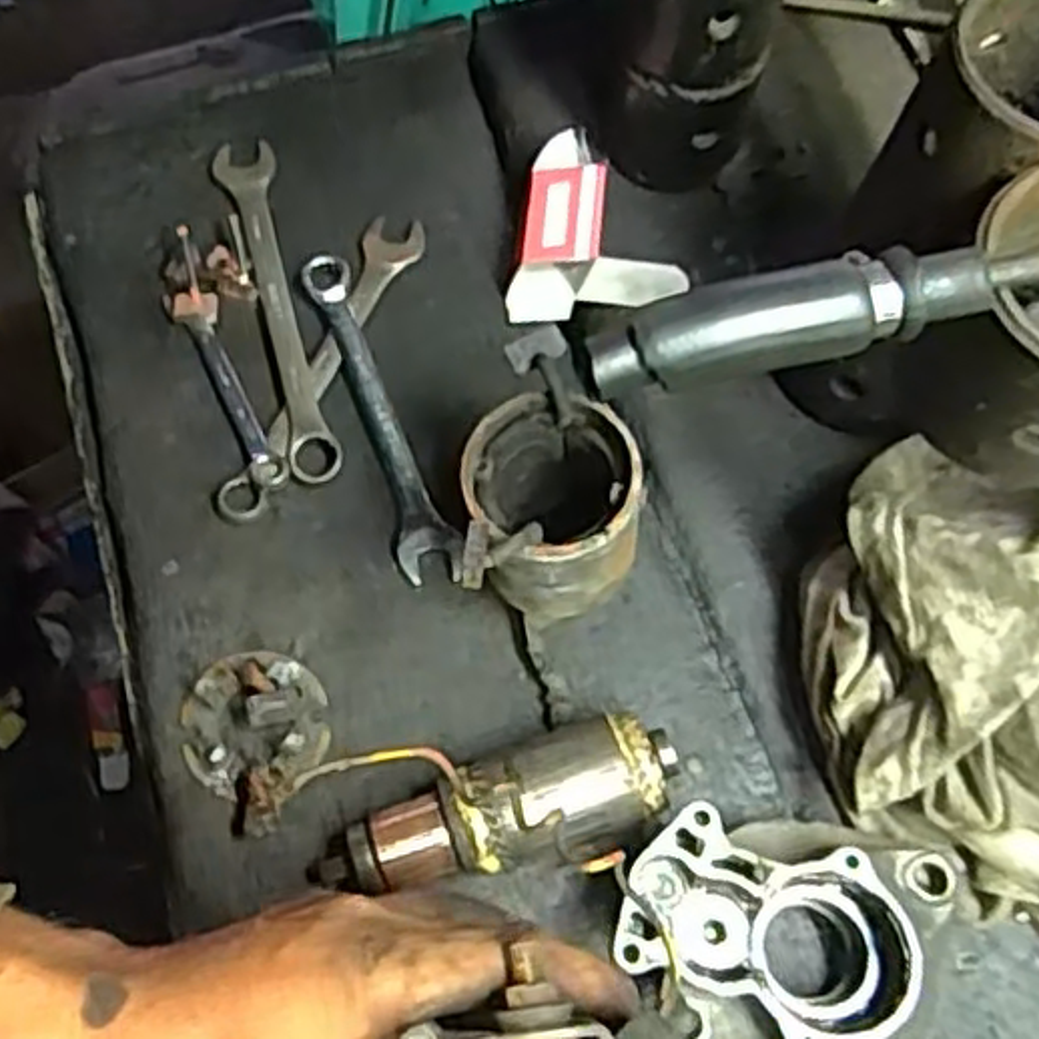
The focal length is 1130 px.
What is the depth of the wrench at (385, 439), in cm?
61.3
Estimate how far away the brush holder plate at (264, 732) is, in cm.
54.2
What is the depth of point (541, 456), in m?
0.481
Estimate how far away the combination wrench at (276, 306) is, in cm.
64.4
